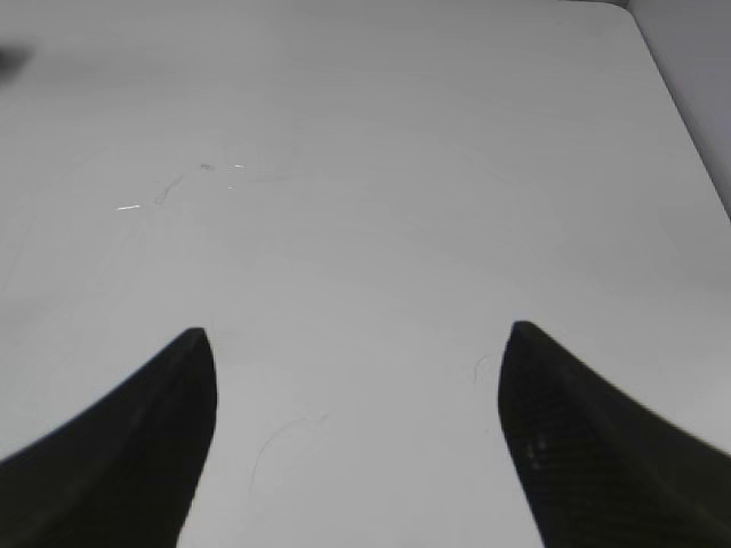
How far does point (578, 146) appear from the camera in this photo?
0.47 metres

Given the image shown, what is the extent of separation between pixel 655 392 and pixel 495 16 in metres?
0.41

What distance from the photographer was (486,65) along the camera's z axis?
53.2cm

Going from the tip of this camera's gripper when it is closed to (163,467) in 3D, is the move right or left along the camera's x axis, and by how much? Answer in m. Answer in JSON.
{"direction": "left", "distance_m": 0.032}

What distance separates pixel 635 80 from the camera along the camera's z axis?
523mm

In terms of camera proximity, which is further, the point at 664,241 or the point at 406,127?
the point at 406,127

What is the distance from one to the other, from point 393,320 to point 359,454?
8.8 centimetres

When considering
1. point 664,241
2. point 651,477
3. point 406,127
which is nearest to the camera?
point 651,477

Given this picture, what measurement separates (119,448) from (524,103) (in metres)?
0.48

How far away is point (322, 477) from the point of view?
0.30 meters

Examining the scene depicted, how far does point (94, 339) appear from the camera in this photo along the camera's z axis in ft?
1.15

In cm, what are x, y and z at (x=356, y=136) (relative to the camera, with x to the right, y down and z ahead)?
(-0.9, -9.8, 46.8)

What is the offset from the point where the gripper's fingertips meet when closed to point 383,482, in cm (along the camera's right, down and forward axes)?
(0.9, 9.8, 18.2)

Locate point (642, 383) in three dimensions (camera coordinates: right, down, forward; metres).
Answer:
(0.166, 0.079, 0.343)

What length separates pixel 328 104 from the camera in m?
0.49

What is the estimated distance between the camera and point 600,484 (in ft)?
0.26

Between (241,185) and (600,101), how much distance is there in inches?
12.78

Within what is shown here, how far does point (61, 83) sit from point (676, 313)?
1.719 ft

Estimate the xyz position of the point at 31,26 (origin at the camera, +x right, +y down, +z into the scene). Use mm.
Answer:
(-326, -219, 546)

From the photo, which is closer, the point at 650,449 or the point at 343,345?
the point at 650,449

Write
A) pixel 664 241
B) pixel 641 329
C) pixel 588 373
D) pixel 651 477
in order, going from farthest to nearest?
1. pixel 664 241
2. pixel 641 329
3. pixel 588 373
4. pixel 651 477

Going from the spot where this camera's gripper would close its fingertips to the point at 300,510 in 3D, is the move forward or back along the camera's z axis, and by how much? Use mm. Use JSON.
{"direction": "forward", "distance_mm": 173}

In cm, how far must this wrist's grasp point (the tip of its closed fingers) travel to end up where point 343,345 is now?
23.3

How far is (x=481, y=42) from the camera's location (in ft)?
1.82

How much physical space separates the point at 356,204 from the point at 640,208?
21.5 cm

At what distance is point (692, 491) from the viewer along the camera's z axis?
0.07 m

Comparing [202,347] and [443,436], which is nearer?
[202,347]
